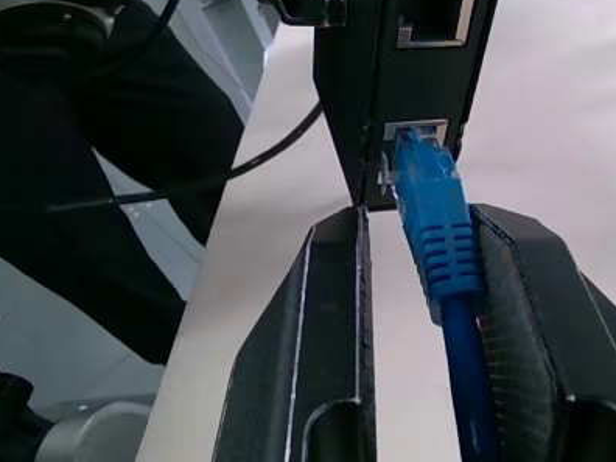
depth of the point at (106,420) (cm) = 40.4
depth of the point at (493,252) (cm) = 7.8
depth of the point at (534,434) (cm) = 6.2
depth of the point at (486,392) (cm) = 7.4
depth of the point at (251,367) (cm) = 6.8
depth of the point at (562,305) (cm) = 6.4
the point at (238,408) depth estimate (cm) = 6.5
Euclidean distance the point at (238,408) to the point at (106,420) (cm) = 37.3
